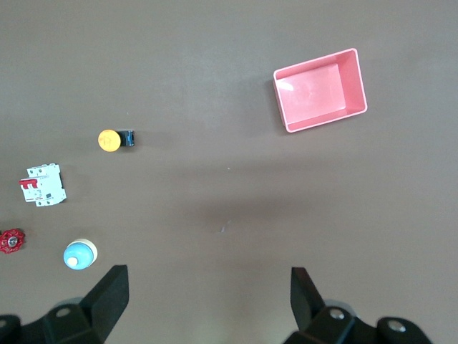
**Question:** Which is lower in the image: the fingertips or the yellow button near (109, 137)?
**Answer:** the fingertips

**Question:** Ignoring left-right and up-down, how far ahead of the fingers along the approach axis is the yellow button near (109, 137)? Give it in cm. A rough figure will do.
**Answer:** 33cm

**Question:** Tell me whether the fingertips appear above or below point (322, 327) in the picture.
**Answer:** above

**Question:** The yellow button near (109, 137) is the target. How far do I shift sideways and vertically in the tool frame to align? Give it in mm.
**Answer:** 198mm left and 84mm up

